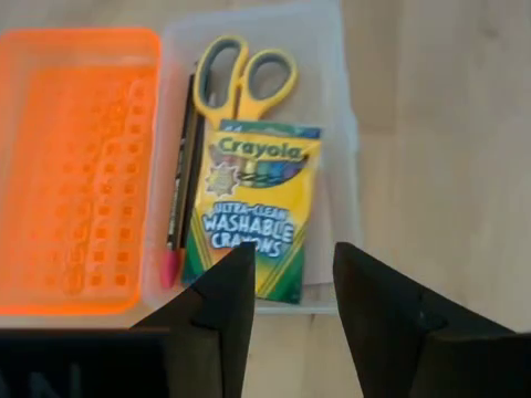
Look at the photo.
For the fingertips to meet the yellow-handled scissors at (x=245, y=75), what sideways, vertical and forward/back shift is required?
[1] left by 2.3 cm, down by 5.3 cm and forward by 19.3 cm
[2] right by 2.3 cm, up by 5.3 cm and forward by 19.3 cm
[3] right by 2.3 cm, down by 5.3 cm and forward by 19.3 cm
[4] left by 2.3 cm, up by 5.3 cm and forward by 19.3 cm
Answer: [4] left by 2.3 cm, up by 5.3 cm and forward by 19.3 cm
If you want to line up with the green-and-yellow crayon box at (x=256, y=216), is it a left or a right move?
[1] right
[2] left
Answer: [2] left
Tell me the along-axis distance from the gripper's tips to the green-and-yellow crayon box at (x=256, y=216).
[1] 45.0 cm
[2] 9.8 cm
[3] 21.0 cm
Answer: [2] 9.8 cm
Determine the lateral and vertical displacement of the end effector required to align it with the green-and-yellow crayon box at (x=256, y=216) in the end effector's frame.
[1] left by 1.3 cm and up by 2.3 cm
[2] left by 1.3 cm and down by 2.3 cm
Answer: [2] left by 1.3 cm and down by 2.3 cm
